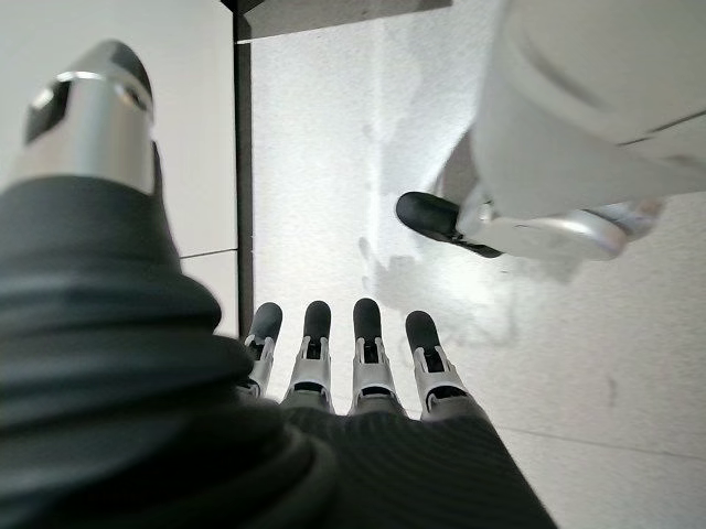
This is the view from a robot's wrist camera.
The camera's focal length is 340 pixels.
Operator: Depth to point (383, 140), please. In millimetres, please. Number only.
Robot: 573
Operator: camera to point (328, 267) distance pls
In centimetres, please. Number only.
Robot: 62.2
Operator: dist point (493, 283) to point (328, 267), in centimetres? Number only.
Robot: 27.2
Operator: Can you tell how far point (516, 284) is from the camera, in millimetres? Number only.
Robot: 545
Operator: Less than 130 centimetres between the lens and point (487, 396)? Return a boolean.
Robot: True
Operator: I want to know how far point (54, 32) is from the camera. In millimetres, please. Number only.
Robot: 307
